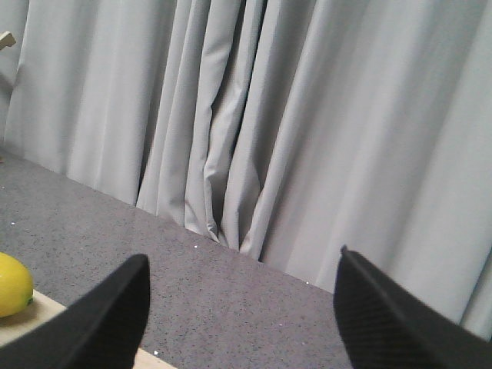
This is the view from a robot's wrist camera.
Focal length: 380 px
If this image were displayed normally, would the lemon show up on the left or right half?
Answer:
left
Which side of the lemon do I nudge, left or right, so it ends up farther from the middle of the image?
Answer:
right
